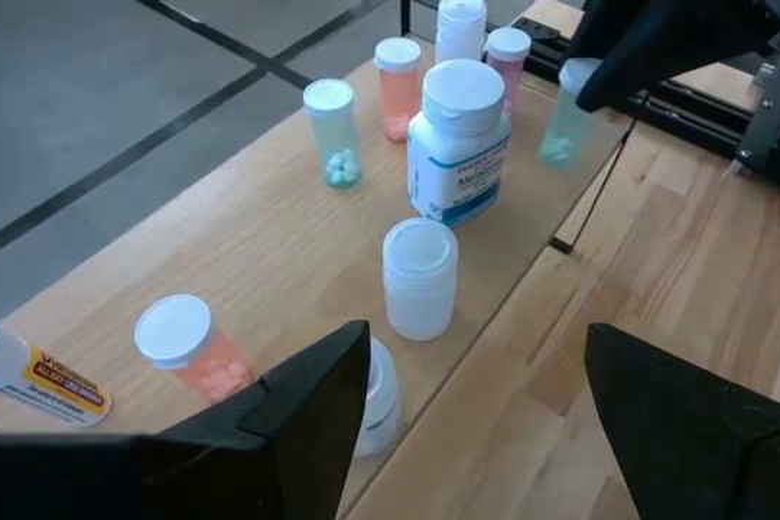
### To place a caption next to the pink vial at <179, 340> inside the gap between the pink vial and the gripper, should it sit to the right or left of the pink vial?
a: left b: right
b

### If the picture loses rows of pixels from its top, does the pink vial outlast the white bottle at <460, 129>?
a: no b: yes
b

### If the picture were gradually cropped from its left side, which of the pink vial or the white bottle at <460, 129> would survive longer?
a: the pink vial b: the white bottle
b

